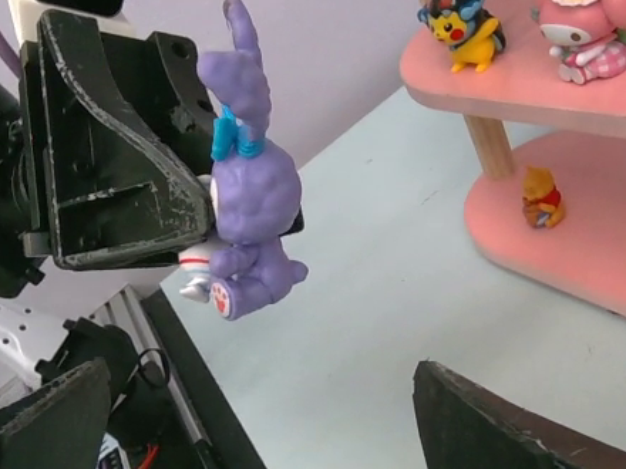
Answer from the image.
### Find: distance between gripper tips and the yellow-black toy @ 455,16.
[1] 0.193 metres
[2] 0.297 metres
2

### Need the left-right offset of the purple rabbit wrt the fingertips.
left by 0.006 metres

### How far left/right must the TCP travel to sit in line with the pink toy @ 589,9?
[1] right by 0.160 metres
[2] left by 0.160 metres
1

### What's the approach distance from the fingertips to the purple rabbit?
[1] 0.020 metres
[2] 0.011 metres
[3] 0.035 metres
3

